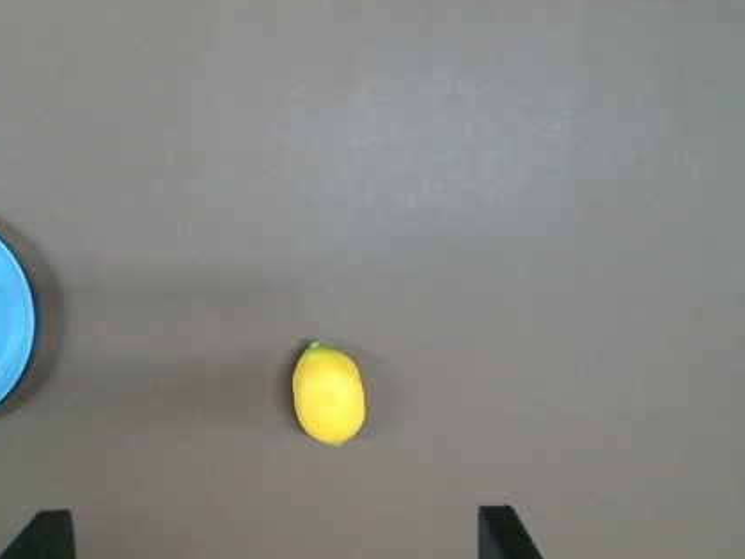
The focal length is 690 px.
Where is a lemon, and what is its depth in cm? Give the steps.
Pixel: (329, 393)
Opposite edges: (329, 346), (329, 444)
Span in the image = 444 - 346 = 98 px
Physical span ≈ 8.2 cm
Depth = focal length × physical span / span in the image = 690 × 8.2 / 98 = 57.7 cm
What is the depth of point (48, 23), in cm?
59.3
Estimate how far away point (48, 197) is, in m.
0.605
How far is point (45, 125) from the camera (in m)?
0.600
